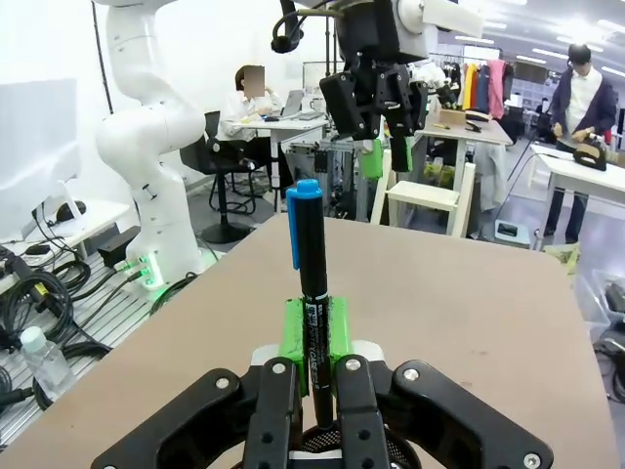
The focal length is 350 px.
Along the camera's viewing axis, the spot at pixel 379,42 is 28.4 cm out.
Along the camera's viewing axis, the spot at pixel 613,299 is 153.0 cm out.
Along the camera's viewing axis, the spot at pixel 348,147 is 211.3 cm out.
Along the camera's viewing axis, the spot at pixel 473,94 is 297.3 cm out.
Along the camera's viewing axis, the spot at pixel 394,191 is 148.0 cm out.
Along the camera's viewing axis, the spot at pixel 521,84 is 425.1 cm out.
